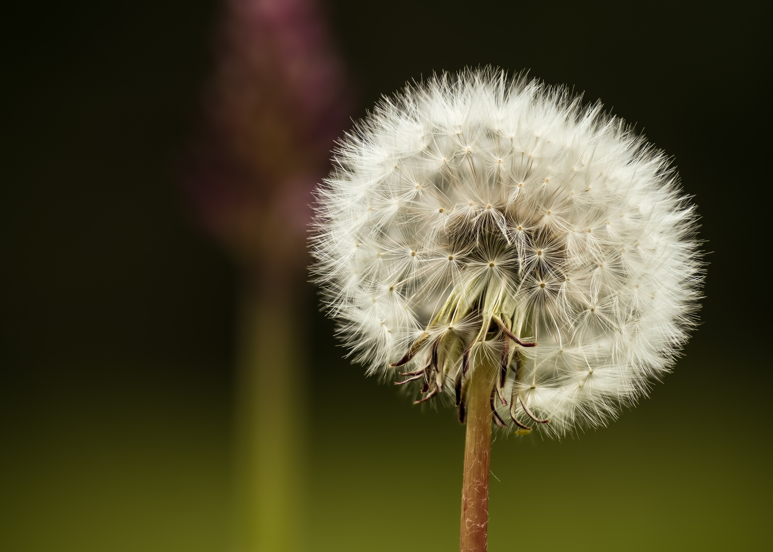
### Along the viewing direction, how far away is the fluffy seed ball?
0.121 m

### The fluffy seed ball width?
0.044 m

